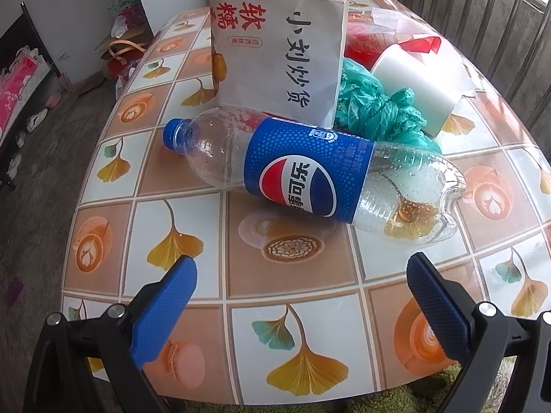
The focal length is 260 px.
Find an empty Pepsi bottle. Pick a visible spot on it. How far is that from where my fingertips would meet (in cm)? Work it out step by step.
Where the fingertips would meet: at (302, 253), depth: about 13.1 cm
Empty Pepsi bottle: at (310, 179), depth: about 15.9 cm
Ahead = object depth - fingertip depth = 15.9 - 13.1 = 2.8 cm
Right of the fingertips: about 0.5 cm
Down from the fingertips: about -3.9 cm
Distance = sqrt(ahead^2 + right^2 + down^2) = sqrt(2.8^2 + 0.5^2 + (-3.9)^2) = 4.8 cm
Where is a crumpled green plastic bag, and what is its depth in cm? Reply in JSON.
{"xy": [381, 112], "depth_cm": 19.8}
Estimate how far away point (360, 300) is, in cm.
16.6
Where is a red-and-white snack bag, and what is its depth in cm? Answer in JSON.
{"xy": [280, 44], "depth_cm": 17.4}
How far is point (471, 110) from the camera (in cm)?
25.9
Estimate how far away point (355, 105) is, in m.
0.210
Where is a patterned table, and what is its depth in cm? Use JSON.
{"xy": [285, 322], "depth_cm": 16.0}
